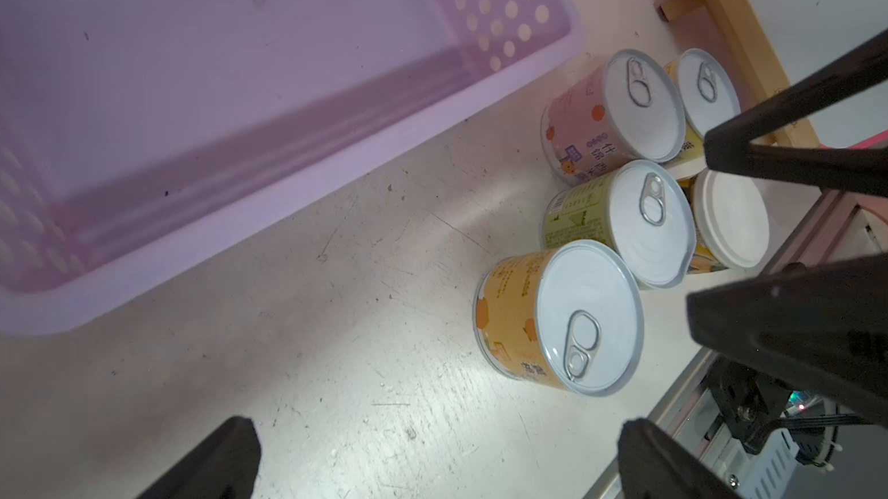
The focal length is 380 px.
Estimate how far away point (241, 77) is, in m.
0.20
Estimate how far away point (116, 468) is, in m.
0.15
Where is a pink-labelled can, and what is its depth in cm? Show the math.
Position in the image: (615, 121)
Edge pixels: (541, 132), (679, 96)
Size in the image = √((679 - 541)² + (132 - 96)²) = 143 px
True size ≈ 9.6 cm
Depth = focal length · true size / size in the image = 380 · 9.6 / 143 = 25.5 cm
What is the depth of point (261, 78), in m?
0.21
